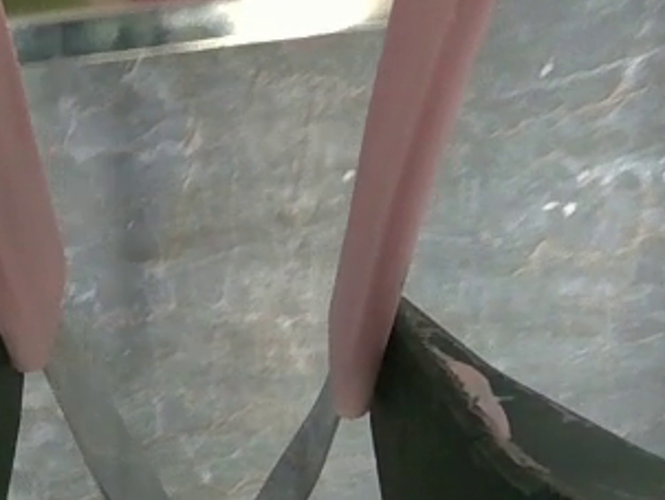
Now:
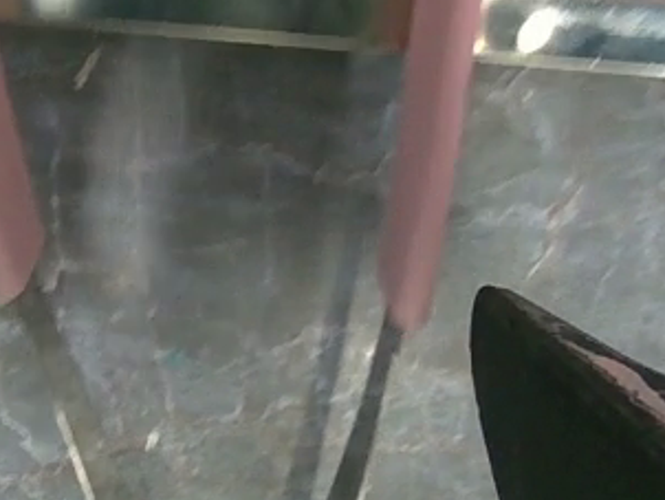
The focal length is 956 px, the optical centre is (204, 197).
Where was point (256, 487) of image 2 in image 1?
[51, 370]
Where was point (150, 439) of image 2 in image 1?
out of view
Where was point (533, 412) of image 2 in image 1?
on the gripper
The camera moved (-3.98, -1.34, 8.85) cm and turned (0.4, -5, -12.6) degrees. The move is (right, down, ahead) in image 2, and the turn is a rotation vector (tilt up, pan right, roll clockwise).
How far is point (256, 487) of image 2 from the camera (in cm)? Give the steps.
Match in image 1: (51, 370)
Lens distortion: small
Without the rotation = (51, 370) rotated by (-0.4, 5, 12.6) degrees = (101, 347)
Parallax in x = 101 − 256 = -155 px
Pixels from centre = 101 − 204 = -103 px
Depth = (focal length × move right − pixels from centre × move ahead) ÷ parallax = (956 × (-3.98) − (-103) × 8.85) ÷ (-155) = (-3804.88 − (-911.55)) ÷ (-155) = -2893.33 ÷ (-155) = 18.7 cm
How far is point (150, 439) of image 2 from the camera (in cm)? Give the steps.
Match in image 1: out of view, so can't triangulate
Depth by eye ≈ 18.1 cm
